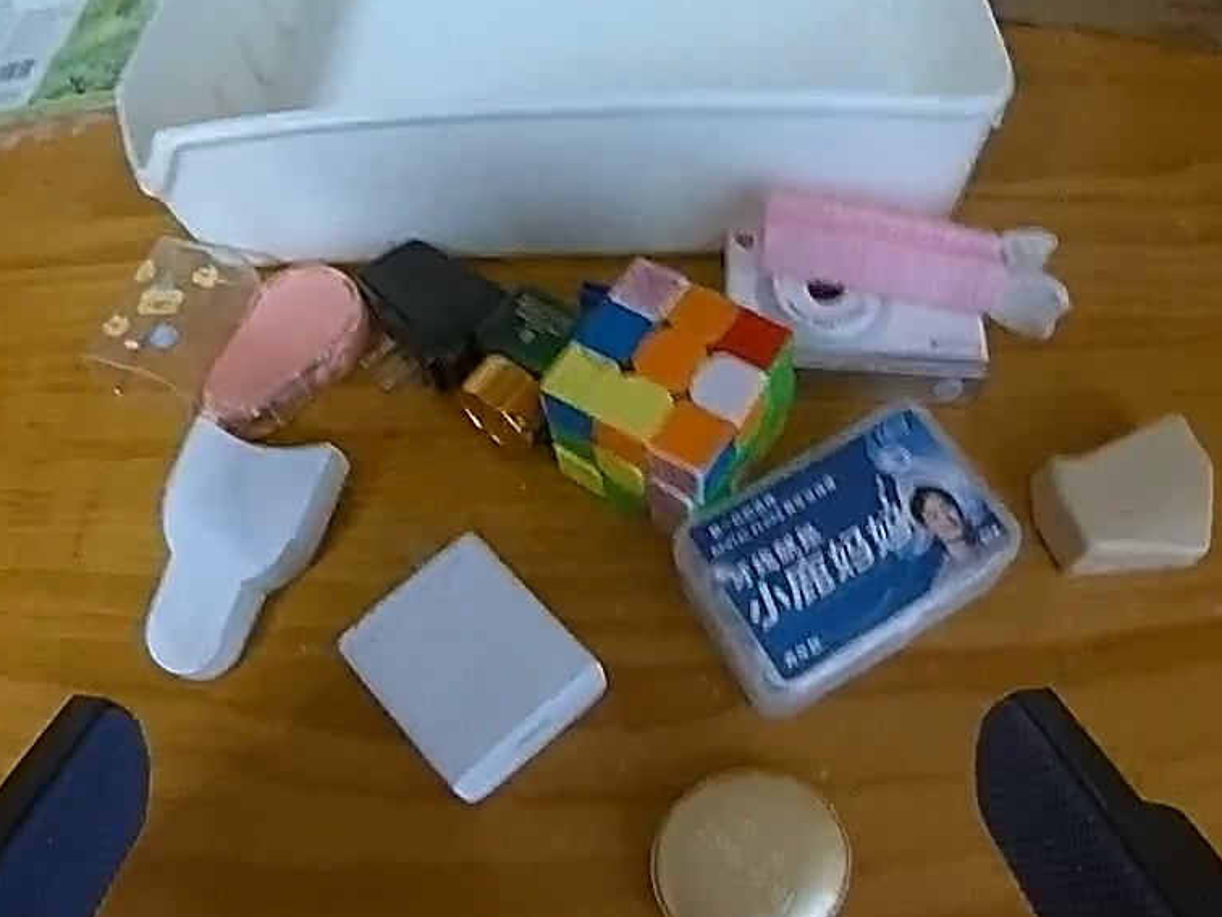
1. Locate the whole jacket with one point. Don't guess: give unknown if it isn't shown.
unknown
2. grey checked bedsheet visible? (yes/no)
no
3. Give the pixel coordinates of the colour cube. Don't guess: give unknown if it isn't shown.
<666, 388>
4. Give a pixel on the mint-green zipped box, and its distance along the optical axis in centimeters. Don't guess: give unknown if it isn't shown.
unknown
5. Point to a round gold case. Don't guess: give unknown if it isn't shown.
<750, 866>
